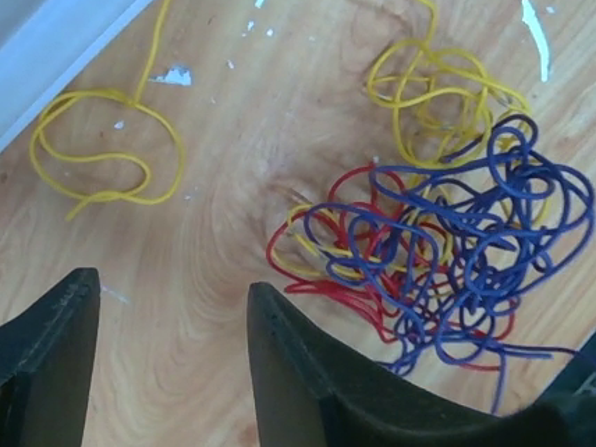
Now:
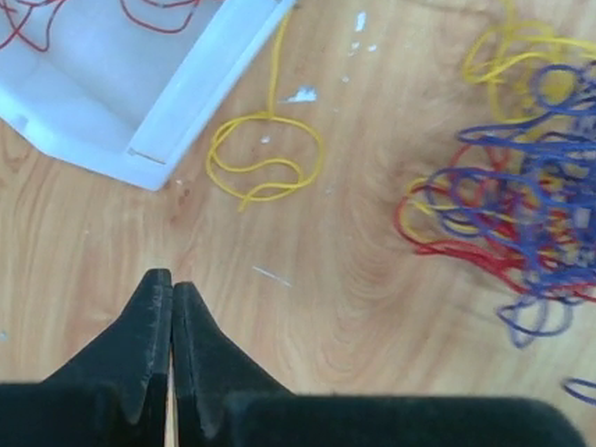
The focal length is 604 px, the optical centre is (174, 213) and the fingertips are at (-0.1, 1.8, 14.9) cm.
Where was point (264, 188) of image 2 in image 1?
[108, 191]
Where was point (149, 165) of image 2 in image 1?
out of view
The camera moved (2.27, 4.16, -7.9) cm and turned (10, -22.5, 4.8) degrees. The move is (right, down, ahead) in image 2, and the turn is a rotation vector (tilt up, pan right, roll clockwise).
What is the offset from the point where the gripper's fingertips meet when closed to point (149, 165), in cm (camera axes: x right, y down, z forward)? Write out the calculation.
In image 1: out of view, so can't triangulate
Depth ≈ 28.3 cm
Right of the camera = (x - centre x) * depth / focal length = (149 - 174) * 28.3 / 604 = -1.2 cm
Down from the camera = (y - centre y) * depth / focal length = (165 - 213) * 28.3 / 604 = -2.2 cm
From the fingertips = (right, down, depth) - fingertips = (-1.2, -2.2, 28.3) - (-0.1, 1.8, 14.9) = (-1.1, -4.0, 13.4) cm
Would the fingertips close on that exact spot? no
